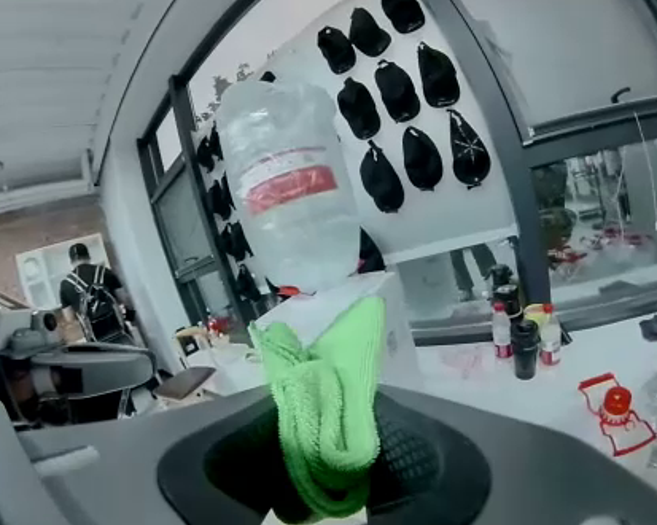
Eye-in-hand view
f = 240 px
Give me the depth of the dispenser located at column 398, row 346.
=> about 2 ft
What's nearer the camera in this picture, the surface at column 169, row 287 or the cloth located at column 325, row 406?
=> the cloth located at column 325, row 406
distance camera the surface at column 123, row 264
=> about 8 ft
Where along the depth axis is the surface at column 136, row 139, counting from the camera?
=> about 7 ft
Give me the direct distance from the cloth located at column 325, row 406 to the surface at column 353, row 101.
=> about 3 ft
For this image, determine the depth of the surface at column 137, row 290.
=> about 7 ft
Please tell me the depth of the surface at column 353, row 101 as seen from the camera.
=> about 3 ft
